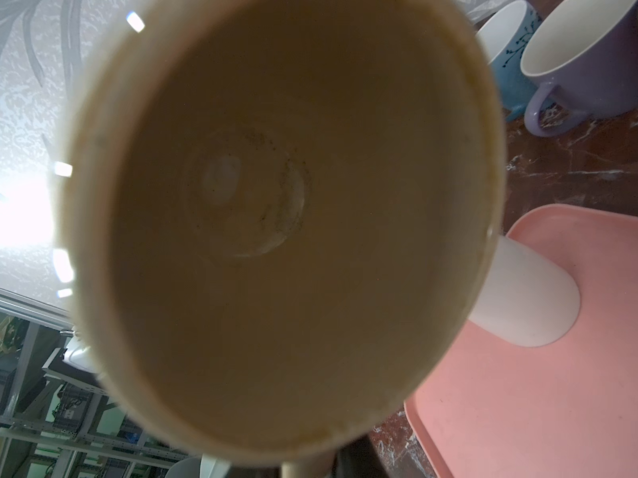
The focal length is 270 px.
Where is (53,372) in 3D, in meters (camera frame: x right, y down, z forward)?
(-0.347, 0.163, 0.328)

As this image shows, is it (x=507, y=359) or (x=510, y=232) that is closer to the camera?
(x=507, y=359)

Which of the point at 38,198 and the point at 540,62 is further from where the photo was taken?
the point at 38,198

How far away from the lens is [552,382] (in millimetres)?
234

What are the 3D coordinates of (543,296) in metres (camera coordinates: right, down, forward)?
(0.184, 0.044, 0.233)

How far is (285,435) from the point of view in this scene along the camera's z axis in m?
0.057

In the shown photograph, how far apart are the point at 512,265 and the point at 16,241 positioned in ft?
3.038

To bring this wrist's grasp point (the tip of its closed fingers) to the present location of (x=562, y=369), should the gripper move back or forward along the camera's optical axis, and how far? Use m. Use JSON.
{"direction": "forward", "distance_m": 0.138}

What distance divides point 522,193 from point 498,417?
227 mm

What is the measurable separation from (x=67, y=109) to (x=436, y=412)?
0.817 m

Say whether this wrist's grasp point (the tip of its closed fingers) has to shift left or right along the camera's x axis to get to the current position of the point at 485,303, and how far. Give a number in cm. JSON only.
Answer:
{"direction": "right", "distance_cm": 14.1}

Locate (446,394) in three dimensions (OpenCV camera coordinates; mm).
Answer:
(139, 160, 305)

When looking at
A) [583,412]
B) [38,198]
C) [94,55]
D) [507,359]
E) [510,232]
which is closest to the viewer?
[583,412]

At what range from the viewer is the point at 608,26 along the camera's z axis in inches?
9.81

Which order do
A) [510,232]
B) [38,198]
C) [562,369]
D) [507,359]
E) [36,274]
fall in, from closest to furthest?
1. [562,369]
2. [507,359]
3. [510,232]
4. [38,198]
5. [36,274]

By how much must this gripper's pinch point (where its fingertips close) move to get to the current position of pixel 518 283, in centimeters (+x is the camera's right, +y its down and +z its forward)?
(16.6, -1.8, 13.3)

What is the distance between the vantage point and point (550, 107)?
344 mm

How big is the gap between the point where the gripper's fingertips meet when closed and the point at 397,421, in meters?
0.321

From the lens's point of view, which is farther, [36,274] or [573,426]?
[36,274]

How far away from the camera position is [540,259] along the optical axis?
24.2cm

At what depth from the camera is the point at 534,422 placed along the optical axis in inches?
9.16

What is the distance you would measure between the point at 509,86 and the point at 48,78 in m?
0.801

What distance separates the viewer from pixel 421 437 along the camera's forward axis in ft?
0.990

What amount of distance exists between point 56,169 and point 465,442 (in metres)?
0.847

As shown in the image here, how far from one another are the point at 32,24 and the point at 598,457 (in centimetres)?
95.2

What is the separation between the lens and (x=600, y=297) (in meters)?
0.232

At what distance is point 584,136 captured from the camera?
29.6cm
